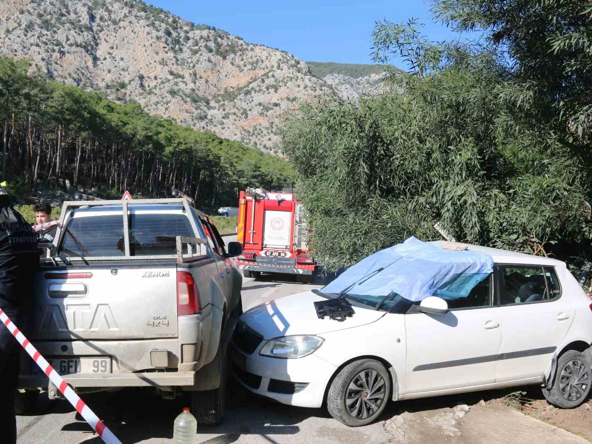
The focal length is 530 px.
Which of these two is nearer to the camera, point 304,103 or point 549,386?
point 549,386

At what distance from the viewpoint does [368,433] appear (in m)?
4.81

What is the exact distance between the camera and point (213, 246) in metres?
7.02

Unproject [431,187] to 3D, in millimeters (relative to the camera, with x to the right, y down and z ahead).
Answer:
(2477, -637, 9704)

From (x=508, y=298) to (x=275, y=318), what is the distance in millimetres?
2453

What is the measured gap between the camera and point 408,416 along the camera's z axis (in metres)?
5.28

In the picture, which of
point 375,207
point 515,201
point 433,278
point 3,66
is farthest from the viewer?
point 3,66

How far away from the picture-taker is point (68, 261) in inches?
170

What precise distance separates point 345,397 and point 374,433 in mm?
416

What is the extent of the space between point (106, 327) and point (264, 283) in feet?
39.3

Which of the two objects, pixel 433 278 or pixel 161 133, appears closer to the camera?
pixel 433 278

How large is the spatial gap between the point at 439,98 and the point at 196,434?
6.57m

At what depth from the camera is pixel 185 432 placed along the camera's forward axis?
3647 millimetres

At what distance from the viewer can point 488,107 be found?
28.0ft

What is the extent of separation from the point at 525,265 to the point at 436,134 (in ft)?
12.3

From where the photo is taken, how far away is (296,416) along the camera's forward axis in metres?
5.16

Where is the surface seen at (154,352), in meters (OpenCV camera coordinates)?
(-1.08, 0.99, 4.03)

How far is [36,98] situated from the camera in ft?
135

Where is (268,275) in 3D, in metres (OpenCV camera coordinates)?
(-0.98, 1.88, 18.56)

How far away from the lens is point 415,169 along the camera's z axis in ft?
30.7

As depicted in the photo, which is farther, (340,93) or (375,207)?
(340,93)

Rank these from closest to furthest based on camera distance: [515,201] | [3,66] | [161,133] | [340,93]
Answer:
[515,201] < [340,93] < [3,66] < [161,133]

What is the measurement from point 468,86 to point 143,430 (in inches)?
274
